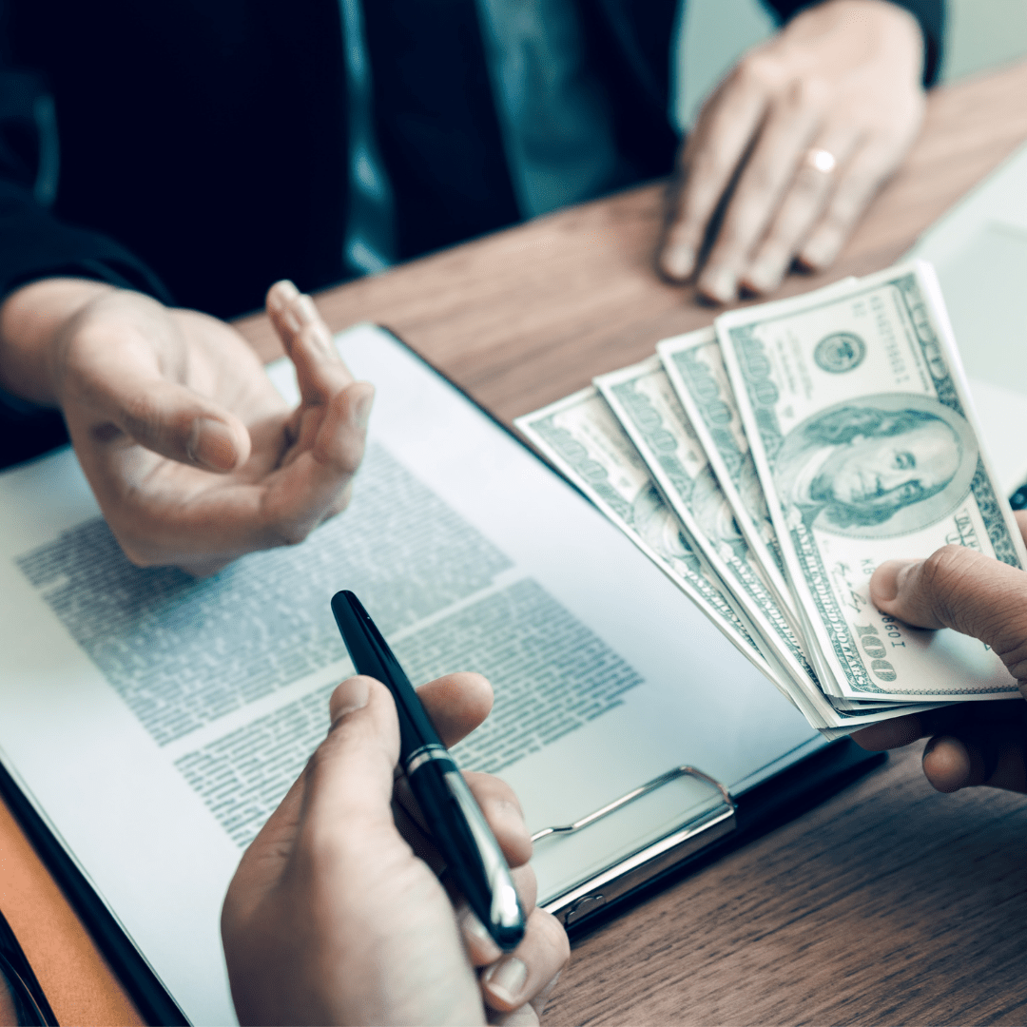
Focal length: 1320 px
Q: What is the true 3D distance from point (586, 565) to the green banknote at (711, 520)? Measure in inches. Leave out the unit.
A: 1.8
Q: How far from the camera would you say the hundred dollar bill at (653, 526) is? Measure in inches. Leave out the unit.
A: 17.2
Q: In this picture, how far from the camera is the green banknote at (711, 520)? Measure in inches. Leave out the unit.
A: 17.4
